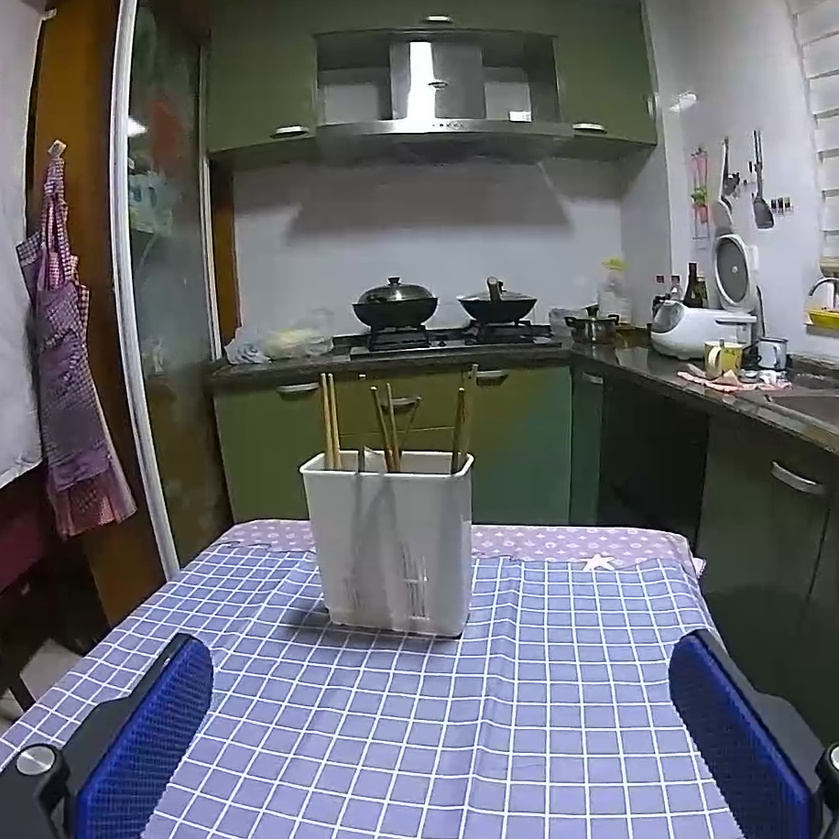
Distance to the camera of the cloth located at (486, 829), compared with the white utensil holder located at (390, 536): closer.
The vertical direction in the picture that takes the white utensil holder located at (390, 536) to the cloth located at (486, 829) is down.
